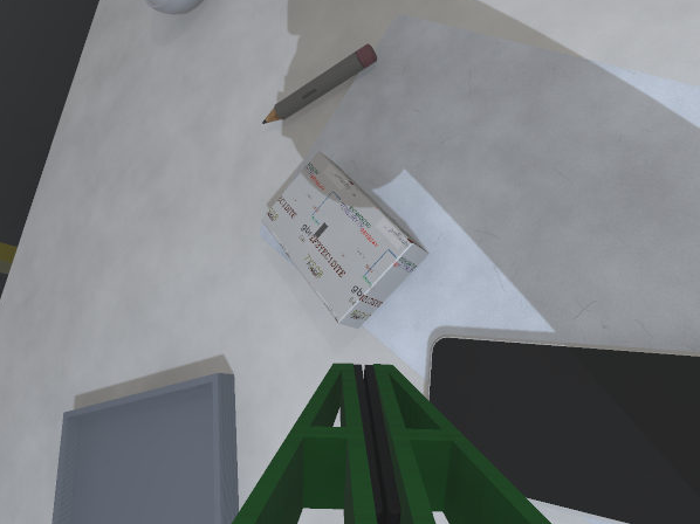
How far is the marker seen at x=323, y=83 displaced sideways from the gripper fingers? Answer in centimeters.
1.0 cm to the left
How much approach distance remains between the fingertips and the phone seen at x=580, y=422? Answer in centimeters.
9.2 cm
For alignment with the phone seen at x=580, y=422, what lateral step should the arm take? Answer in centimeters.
10.8 cm to the right
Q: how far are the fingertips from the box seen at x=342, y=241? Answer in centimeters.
19.5 cm
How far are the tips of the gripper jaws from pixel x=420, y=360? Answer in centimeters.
17.8 cm
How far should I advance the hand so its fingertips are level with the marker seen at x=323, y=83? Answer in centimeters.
29.3 cm
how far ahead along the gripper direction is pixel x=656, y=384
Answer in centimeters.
8.7 cm
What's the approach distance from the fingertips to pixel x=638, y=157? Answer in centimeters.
14.9 cm
